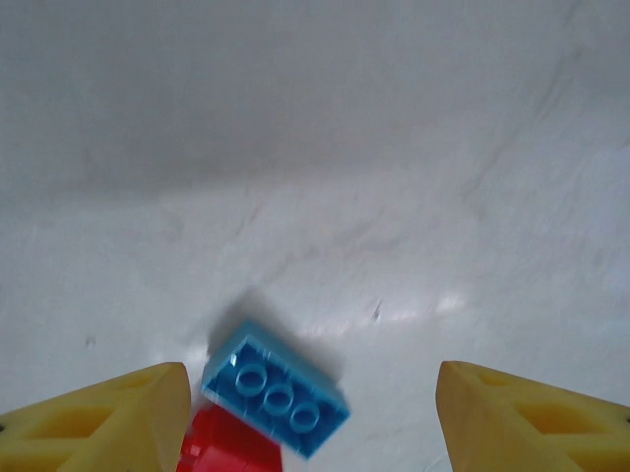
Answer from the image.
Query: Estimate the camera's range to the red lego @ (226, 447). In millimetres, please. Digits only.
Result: 167
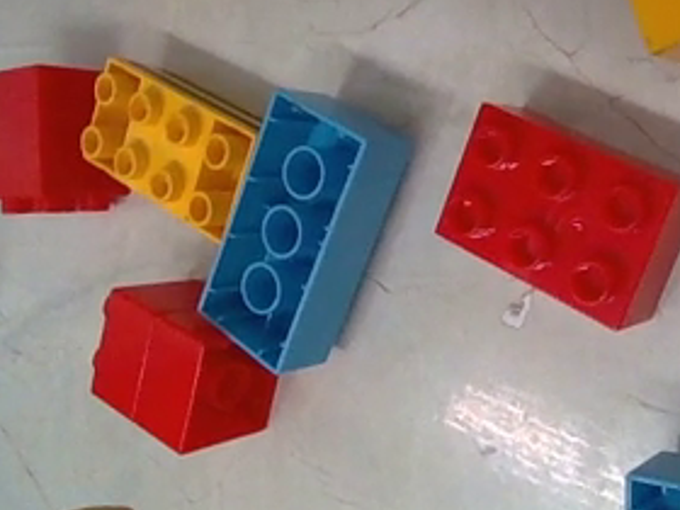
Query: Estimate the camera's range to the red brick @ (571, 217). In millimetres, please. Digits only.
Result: 192
